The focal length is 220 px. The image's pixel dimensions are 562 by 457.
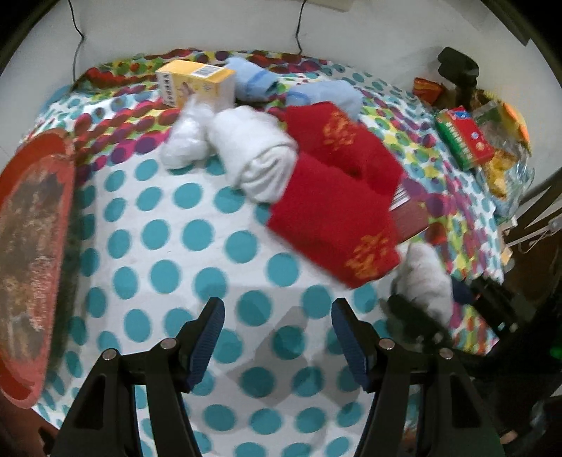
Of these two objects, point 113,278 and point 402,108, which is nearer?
point 113,278

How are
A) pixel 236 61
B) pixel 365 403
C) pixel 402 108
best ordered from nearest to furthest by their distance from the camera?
1. pixel 365 403
2. pixel 236 61
3. pixel 402 108

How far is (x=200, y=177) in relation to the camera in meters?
0.166

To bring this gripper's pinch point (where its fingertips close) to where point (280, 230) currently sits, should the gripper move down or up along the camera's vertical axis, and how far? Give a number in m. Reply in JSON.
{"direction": "up", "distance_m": 0.043}

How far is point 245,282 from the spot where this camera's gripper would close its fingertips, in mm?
27

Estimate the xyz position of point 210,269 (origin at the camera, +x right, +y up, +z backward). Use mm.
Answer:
(-46, -19, -144)

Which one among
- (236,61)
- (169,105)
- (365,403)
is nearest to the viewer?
(365,403)

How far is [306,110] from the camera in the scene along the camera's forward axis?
0.135 meters

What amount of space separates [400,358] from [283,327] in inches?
3.49

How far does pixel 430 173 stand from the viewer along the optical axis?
0.679ft

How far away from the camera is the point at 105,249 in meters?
0.134

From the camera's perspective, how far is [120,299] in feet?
0.411

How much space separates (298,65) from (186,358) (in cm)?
36.5

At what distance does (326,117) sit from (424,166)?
0.568 feet

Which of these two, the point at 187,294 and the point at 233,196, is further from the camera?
the point at 233,196

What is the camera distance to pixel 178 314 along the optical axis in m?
0.131

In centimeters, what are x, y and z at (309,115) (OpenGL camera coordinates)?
(2.3, 9.2, -13.5)

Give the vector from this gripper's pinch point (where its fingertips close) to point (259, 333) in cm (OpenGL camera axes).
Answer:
(-1.2, -2.6, -0.5)

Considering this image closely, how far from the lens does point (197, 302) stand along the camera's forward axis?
13.6 cm

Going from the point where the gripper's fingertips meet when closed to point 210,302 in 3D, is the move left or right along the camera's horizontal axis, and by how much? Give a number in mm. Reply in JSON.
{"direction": "left", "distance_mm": 35}

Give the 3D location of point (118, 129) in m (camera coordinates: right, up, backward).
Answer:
(-0.181, 0.130, -0.171)

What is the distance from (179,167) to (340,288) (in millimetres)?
160

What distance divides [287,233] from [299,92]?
0.149 meters

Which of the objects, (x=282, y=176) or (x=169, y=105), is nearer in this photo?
(x=282, y=176)

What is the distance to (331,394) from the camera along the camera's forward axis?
4.99 inches

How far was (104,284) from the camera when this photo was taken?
12.5 cm
